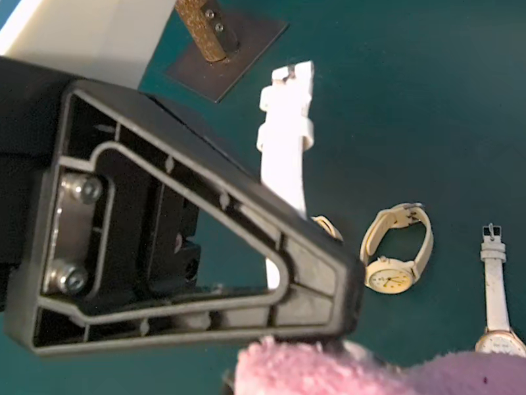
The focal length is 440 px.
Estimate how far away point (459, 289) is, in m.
0.316
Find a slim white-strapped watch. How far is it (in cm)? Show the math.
Position in the image: (390, 274)
Edges: (388, 208), (406, 289)
Size in pixels = √((406 − 388)² + (289 − 208)²) = 83 px
Actual size ≈ 6.2 cm
Depth = focal length × actual size ÷ size in pixels = 440 × 6.2 ÷ 83 = 32.9 cm
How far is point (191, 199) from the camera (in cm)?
11.1
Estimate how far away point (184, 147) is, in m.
0.110
